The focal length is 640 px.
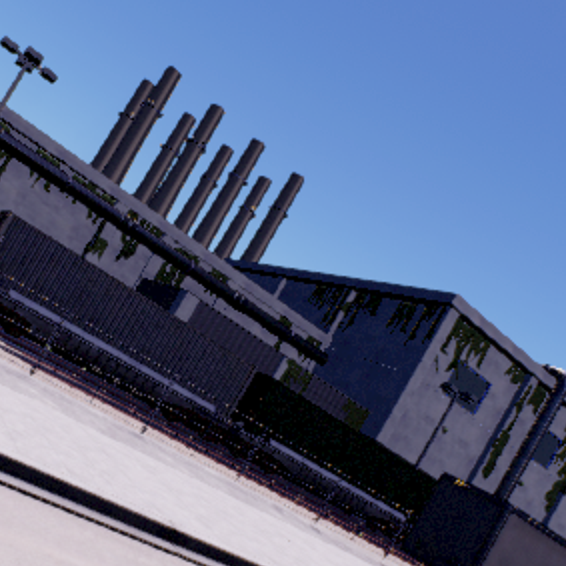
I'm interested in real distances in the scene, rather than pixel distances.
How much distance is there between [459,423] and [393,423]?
6510 mm

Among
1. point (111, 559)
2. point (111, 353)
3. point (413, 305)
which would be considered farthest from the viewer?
point (413, 305)

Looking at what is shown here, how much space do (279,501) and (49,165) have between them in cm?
2548

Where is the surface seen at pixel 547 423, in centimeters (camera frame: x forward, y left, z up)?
(4897, -1829, -1029)

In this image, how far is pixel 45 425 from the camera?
1135cm

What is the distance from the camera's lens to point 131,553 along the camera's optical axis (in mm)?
8015

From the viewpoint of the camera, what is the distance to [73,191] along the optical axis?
1527 inches

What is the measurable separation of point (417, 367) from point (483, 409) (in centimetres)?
793

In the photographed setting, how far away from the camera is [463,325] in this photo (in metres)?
46.0

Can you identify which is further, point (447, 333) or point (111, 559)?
point (447, 333)

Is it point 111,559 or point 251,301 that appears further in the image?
point 251,301

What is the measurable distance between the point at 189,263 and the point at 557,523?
36.7m

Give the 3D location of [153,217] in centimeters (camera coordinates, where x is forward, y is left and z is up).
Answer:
(4246, 888, 430)

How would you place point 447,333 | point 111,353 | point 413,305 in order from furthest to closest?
point 413,305, point 447,333, point 111,353

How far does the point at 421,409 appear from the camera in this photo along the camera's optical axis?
148 feet

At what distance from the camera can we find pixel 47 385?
1801 cm

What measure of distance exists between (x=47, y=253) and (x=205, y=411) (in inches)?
370

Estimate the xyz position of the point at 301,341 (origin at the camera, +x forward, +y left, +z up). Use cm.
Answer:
(4935, -103, -458)

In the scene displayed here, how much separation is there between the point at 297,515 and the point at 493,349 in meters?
28.0

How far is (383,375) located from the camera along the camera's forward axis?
4601 cm

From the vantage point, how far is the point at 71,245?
133ft

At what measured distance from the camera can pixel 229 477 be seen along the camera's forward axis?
71.6 feet
